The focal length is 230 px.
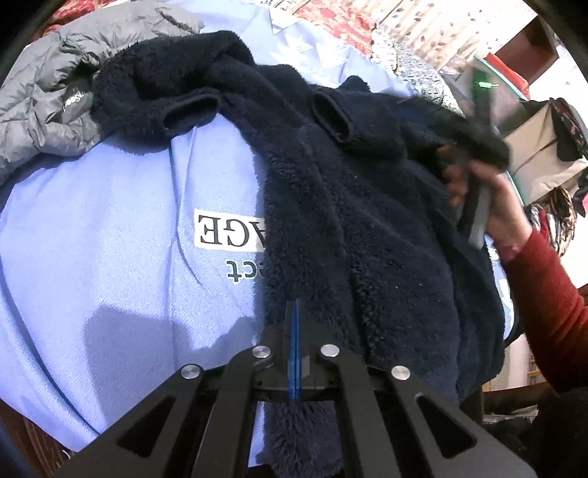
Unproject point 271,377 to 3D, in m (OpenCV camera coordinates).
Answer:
(-0.007, 0.045, 0.069)

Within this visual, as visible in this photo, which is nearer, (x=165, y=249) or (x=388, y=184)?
(x=165, y=249)

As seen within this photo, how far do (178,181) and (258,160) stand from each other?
98 millimetres

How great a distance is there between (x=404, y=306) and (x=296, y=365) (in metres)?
0.158

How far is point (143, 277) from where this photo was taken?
0.150m

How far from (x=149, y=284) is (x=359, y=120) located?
30.8cm

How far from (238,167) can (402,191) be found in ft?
0.718

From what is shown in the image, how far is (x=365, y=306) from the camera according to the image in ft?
0.609

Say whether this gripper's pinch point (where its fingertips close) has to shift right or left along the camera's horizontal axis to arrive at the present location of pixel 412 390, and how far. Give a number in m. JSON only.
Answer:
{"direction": "right", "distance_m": 0.038}

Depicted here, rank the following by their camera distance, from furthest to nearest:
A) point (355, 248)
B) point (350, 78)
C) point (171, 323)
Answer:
1. point (350, 78)
2. point (355, 248)
3. point (171, 323)

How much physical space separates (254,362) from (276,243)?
0.429 feet

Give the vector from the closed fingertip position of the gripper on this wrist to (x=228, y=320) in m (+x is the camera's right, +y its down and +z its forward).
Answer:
(-0.051, 0.021, 0.036)

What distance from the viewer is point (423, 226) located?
0.873 feet

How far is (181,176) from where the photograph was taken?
0.632ft

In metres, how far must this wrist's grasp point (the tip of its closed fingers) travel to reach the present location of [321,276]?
0.065

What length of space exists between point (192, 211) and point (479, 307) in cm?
40.9

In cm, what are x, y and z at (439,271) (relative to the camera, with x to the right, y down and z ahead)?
(18.1, 2.8, 23.5)

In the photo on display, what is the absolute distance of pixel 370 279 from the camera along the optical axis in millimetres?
197

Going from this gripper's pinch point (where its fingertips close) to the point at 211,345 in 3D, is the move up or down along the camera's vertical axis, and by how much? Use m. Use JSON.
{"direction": "down", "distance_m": 0.039}

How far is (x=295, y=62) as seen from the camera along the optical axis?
1.194ft

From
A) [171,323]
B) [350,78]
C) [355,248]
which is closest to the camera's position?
[171,323]

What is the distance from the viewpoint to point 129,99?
159mm

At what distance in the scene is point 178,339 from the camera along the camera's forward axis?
14.4 cm

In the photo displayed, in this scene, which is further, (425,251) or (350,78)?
(350,78)

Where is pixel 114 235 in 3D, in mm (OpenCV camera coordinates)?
(-154, -12, 150)

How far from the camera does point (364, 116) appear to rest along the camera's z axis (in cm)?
26.1
